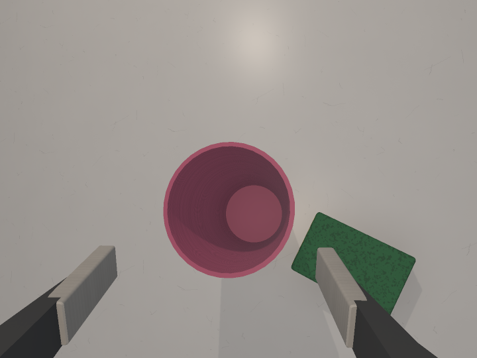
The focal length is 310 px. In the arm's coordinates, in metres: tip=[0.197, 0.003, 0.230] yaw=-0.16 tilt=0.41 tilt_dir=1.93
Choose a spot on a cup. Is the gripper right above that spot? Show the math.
Cup: pixel (228, 209)
Spot straight below the gripper: (261, 243)
Gap right in the picture ≈ -0.035 m
Gap up in the picture ≈ 0.031 m
Picture right, in the arm's axes = (cos(yaw), sin(yaw)) = (cos(-0.16), sin(-0.16)) = (0.987, -0.159)
Picture up, in the arm's axes = (-sin(yaw), cos(yaw)) = (0.159, 0.987)
Move = gap right * picture right + gap up * picture up = -0.035 * (0.987, -0.159) + 0.031 * (0.159, 0.987) = (-0.030, 0.036) m
Target = tip + move = (0.197, 0.003) + (-0.030, 0.036) = (0.167, 0.039) m
Distance to move = sqrt((-0.030)^2 + 0.036^2) = 0.047 m
Lined up (within 0.02 m)? 0.047 >= 0.02, so no
